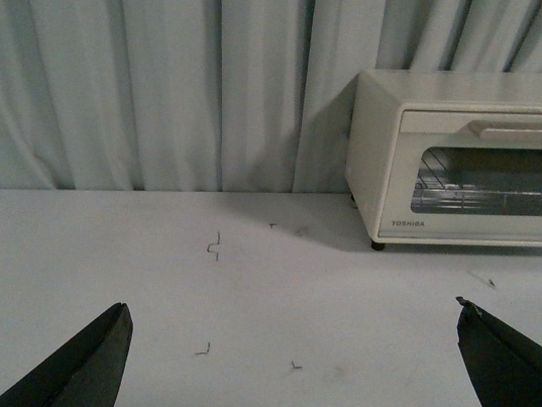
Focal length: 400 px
Of the point at x=115, y=296 and the point at x=306, y=203, the more remote from the camera is the point at x=306, y=203.
The point at x=397, y=194 appears at a camera distance of 49.2 cm.
The distance from the camera to the point at x=407, y=1 is 56.1 cm.
From the viewpoint of this photo, the point at x=283, y=358 is 39.0 cm away.
Given the point at x=363, y=31 and the point at x=319, y=341, the farther one from the lens is the point at x=363, y=31.
A straight line from the point at x=319, y=341 to the point at x=407, y=1 would be 46.0 cm long.
